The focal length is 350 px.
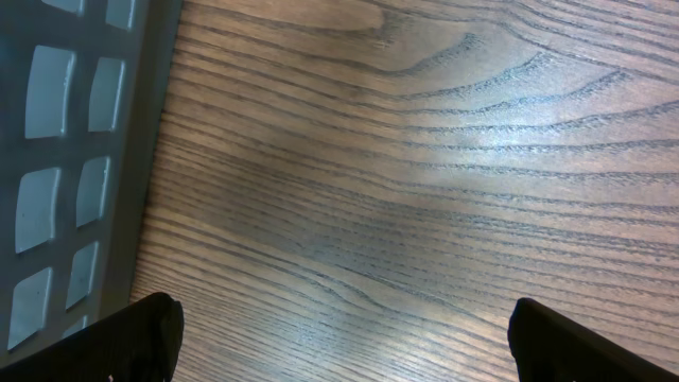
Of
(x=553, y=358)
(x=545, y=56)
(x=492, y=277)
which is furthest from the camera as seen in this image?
(x=492, y=277)

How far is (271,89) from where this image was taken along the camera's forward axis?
163 millimetres

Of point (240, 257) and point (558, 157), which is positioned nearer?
point (558, 157)

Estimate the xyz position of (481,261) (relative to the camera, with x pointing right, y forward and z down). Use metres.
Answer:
(0.067, 0.164, 0.033)

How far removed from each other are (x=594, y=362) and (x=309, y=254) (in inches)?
5.09

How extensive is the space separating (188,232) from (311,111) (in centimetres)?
9.4

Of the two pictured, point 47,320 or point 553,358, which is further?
point 47,320

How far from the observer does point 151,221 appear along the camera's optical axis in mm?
188

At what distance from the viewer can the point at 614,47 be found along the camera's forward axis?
138 millimetres

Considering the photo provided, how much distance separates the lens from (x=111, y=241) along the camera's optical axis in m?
0.152

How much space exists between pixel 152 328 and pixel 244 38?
13.0 cm

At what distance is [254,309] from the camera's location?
189mm

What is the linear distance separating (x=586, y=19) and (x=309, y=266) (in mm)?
164

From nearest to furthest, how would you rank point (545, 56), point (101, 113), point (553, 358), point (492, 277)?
point (553, 358) → point (101, 113) → point (545, 56) → point (492, 277)

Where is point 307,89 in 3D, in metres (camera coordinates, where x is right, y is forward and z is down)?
(-0.016, 0.161, -0.048)

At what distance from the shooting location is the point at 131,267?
0.191 meters

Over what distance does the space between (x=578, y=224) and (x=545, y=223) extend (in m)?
0.014

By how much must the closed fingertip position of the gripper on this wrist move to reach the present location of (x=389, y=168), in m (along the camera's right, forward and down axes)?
(0.024, 0.067, -0.045)

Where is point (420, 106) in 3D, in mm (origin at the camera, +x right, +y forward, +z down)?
(36, 154, -38)

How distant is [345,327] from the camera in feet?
0.599

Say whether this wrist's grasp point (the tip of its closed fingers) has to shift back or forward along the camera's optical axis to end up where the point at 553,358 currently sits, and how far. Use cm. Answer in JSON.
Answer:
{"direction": "back", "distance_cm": 1.8}

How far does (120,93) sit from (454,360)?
0.193 metres

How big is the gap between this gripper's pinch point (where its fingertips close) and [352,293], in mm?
85

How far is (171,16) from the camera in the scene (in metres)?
0.158

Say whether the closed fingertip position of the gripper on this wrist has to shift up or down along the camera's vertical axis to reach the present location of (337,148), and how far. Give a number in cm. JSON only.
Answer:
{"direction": "up", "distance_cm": 5.5}

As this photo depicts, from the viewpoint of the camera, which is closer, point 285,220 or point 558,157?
point 558,157

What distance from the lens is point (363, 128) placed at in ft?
0.526
